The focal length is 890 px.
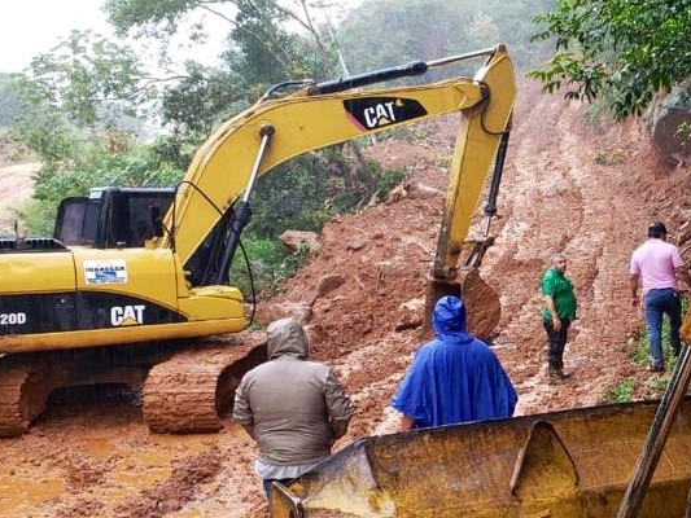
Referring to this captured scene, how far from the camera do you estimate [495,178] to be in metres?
10.0

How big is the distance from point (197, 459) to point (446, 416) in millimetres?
3648

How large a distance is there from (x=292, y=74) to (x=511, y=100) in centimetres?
1224

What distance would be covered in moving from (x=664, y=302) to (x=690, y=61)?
2.57 m

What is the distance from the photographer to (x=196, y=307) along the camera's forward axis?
873cm

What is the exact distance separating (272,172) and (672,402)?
17813mm

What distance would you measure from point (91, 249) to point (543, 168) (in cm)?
1718

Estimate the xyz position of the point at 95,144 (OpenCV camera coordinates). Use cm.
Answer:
(-748, -343, 2663)

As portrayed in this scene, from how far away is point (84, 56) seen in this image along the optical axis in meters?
22.9

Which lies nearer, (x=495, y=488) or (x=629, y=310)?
(x=495, y=488)

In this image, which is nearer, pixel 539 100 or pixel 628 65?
pixel 628 65

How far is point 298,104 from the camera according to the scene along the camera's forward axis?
9423 mm

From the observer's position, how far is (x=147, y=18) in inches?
853

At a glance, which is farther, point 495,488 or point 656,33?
point 656,33

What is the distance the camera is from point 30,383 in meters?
8.67

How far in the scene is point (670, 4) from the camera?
6.55 metres

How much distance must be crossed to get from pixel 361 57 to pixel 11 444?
3564 cm

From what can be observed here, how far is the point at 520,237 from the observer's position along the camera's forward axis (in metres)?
17.2

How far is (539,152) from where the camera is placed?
88.5ft

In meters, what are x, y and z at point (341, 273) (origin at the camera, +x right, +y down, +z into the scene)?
(-0.07, 0.25, 15.13)

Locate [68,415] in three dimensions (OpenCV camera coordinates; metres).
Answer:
(-2.91, 1.64, 9.36)

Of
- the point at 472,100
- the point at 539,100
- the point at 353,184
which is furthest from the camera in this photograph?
the point at 539,100

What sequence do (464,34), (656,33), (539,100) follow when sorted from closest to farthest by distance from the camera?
(656,33)
(539,100)
(464,34)
